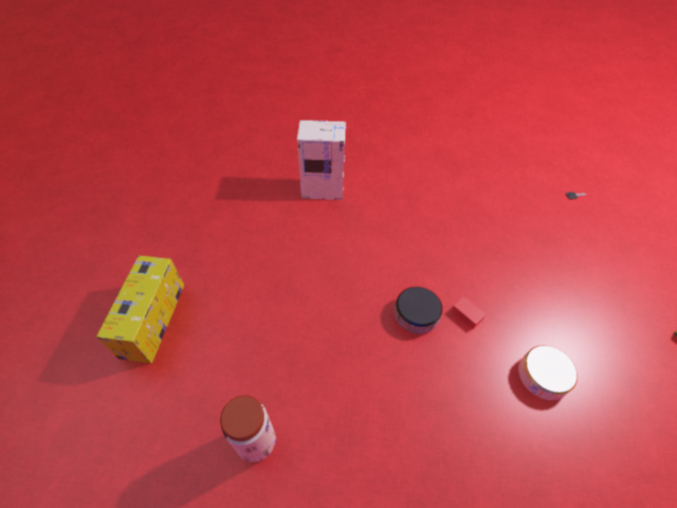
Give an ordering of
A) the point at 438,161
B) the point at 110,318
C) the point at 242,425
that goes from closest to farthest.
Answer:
the point at 242,425 → the point at 110,318 → the point at 438,161

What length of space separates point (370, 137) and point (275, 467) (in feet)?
2.660

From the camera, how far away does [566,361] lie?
0.691 meters

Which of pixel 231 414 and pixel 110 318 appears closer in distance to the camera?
pixel 231 414

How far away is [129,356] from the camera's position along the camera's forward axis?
69.9 centimetres

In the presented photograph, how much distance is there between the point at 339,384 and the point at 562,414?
36.4 cm

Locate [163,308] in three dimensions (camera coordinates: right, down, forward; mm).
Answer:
(-309, 96, 734)

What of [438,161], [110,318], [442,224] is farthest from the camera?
[438,161]

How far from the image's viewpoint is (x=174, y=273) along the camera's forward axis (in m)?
0.761

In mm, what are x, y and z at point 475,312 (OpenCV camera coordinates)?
(251, 107, 761)

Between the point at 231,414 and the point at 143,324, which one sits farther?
the point at 143,324

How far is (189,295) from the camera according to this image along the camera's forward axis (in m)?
0.797

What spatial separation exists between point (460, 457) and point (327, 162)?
59.4 centimetres

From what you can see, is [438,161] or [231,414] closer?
[231,414]

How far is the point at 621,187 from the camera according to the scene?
0.998 m

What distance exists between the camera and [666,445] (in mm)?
647

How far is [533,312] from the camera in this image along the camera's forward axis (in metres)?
0.786

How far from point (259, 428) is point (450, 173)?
746 mm

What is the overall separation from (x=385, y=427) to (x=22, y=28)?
1.754 metres

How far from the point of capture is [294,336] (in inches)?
29.51

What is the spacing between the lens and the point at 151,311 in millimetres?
694

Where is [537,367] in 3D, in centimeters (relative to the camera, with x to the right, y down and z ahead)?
(32.8, 18.7, 68.4)

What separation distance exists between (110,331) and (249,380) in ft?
0.759
